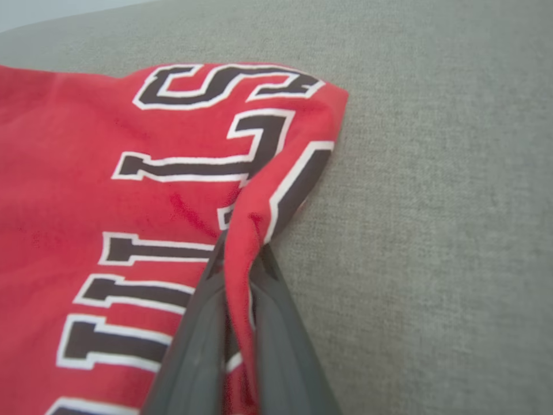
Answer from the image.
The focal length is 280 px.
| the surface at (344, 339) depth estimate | 8.2 centimetres. |
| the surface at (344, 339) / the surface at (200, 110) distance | 9.2 centimetres. |
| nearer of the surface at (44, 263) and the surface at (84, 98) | The surface at (44, 263). |
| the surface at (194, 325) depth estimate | 6.3 centimetres. |
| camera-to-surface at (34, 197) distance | 9.5 centimetres. |
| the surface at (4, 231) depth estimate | 9.1 centimetres. |
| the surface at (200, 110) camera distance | 10.4 centimetres. |
